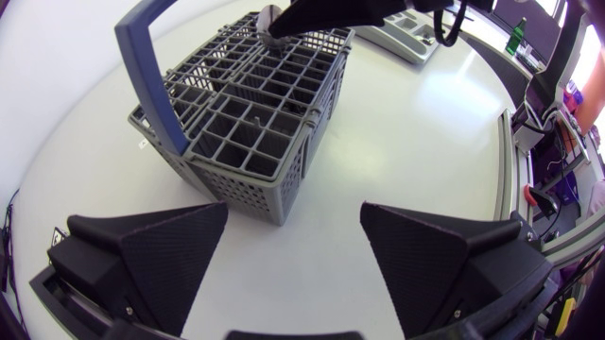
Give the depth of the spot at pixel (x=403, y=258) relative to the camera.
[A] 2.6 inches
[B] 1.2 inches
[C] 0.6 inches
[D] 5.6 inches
A
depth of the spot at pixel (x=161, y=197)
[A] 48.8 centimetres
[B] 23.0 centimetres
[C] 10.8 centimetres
B
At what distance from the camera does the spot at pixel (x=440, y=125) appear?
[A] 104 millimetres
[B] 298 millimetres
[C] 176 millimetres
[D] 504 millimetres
B
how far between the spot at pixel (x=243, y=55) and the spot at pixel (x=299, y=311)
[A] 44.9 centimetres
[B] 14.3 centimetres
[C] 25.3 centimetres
C
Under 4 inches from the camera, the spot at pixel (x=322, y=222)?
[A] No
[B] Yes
A
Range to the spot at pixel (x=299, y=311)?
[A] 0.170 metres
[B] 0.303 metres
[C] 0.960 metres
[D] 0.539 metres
A
